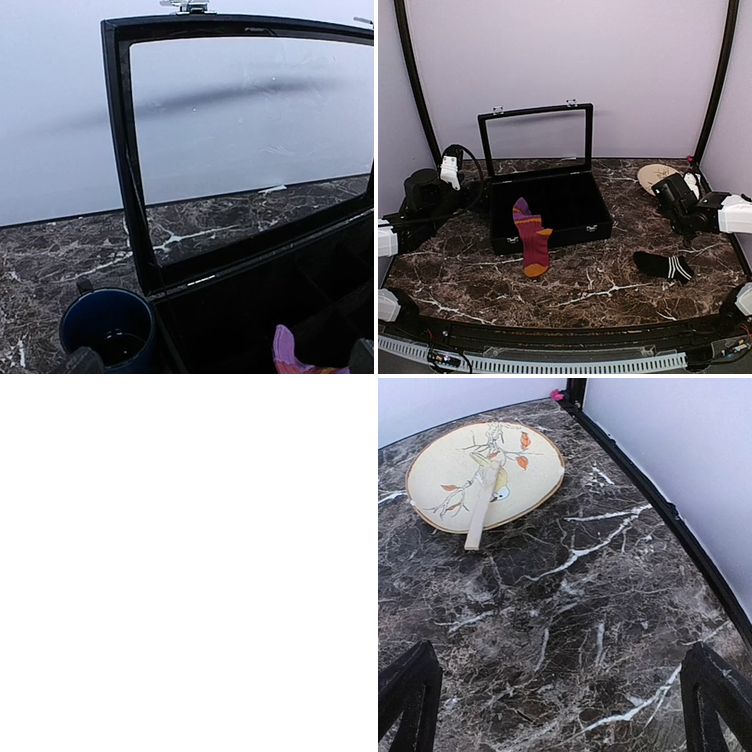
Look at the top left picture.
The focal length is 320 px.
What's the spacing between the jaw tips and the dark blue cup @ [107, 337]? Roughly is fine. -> Estimated at 0.28 meters.
